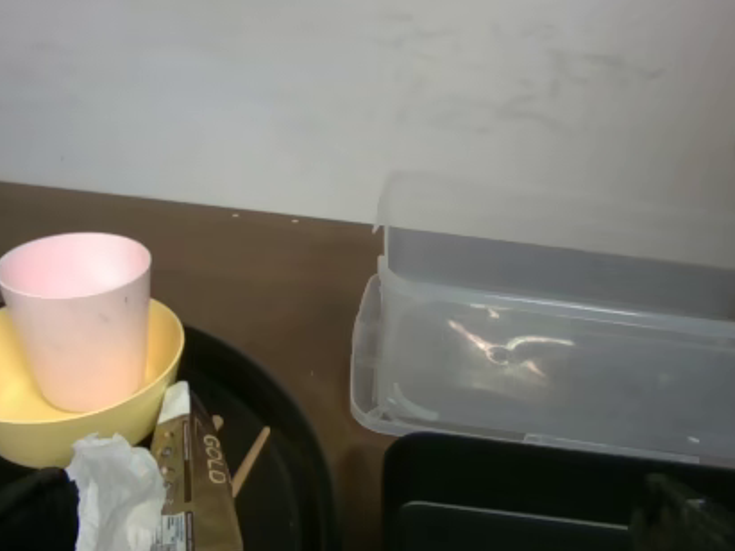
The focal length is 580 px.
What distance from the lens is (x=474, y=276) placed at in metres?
0.51

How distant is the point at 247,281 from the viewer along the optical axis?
0.50m

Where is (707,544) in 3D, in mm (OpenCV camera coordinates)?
(44, 35, 76)

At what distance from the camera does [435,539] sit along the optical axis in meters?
0.29

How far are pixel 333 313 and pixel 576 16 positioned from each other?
0.34 m

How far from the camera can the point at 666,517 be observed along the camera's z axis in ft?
0.28

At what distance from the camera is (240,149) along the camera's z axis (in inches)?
23.69

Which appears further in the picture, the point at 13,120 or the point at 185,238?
the point at 13,120

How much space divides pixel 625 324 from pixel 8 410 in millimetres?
333

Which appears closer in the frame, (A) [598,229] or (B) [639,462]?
(B) [639,462]

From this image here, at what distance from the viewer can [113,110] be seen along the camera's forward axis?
59.0cm

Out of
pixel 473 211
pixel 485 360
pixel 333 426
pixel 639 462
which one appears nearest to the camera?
pixel 639 462

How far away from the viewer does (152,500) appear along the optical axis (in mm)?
217

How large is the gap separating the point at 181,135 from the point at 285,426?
38.6cm

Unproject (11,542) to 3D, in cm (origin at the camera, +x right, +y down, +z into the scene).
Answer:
(-4.8, 3.6, 7.6)

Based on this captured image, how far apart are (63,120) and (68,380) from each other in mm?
405

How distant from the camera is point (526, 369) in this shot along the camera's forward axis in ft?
1.07

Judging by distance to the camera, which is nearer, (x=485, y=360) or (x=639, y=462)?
(x=639, y=462)

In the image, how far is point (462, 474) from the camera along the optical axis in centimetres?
29.6

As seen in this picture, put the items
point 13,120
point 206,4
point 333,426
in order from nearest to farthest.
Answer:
point 333,426 → point 206,4 → point 13,120

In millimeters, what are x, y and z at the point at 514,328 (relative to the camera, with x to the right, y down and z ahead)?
(76, 28, 305)

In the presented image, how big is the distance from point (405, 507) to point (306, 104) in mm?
407

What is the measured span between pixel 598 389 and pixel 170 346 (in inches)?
9.60
